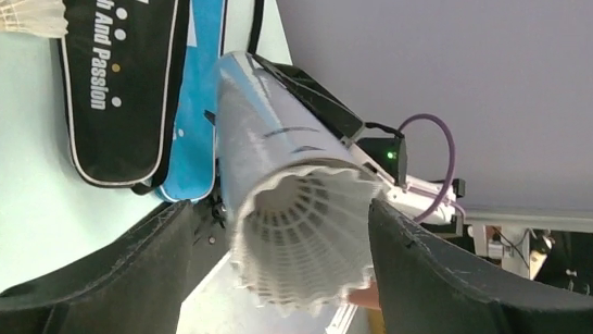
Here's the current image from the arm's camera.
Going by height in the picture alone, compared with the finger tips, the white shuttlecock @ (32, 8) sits higher.
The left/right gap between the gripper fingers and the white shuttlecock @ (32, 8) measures 9 inches to the left.
